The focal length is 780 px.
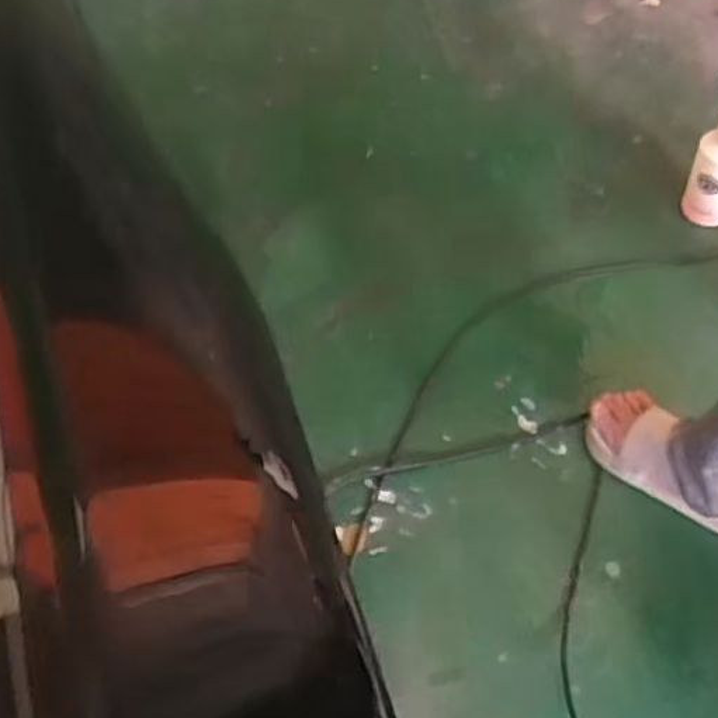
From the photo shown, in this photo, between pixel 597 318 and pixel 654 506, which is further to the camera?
pixel 597 318

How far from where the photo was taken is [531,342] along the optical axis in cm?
124.1

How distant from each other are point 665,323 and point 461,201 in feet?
1.460

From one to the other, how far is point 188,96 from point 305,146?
0.282m

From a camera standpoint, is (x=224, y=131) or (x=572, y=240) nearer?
(x=572, y=240)

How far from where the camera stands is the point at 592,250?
131.6 centimetres

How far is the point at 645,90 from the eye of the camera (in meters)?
1.533

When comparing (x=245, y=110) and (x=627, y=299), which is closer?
(x=627, y=299)

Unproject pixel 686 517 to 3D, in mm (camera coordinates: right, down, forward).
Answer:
(442, 213, 1068)

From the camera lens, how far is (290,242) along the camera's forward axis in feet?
4.550

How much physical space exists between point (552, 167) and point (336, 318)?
1.789ft

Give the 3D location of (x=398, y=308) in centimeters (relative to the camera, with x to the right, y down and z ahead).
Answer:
(6.7, -8.8, 133.1)

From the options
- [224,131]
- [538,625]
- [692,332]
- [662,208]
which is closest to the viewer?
[538,625]

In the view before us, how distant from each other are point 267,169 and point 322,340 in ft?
1.295

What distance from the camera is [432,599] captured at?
41.85 inches

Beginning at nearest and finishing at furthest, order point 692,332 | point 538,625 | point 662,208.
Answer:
1. point 538,625
2. point 692,332
3. point 662,208

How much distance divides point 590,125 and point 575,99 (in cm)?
6.9

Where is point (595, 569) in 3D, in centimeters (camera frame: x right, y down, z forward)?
(31.2, 27.6, 105.1)

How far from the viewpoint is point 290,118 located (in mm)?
1538

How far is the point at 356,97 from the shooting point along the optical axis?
1562 mm

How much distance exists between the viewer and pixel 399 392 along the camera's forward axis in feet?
4.095

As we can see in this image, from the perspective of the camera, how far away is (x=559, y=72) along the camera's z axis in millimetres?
1554

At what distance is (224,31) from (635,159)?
0.910 metres
